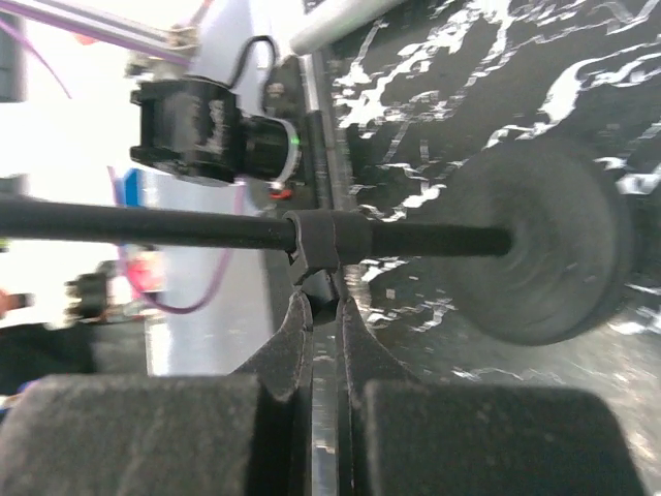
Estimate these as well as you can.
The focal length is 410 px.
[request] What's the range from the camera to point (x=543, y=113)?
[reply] 0.232 metres
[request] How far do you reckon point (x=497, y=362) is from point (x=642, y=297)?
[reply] 0.089 metres
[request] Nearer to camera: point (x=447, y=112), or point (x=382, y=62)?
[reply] point (x=447, y=112)
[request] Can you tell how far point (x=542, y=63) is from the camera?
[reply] 0.232 metres
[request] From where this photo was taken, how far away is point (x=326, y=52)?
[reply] 0.384 metres
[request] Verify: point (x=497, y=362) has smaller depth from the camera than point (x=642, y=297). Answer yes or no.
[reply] no
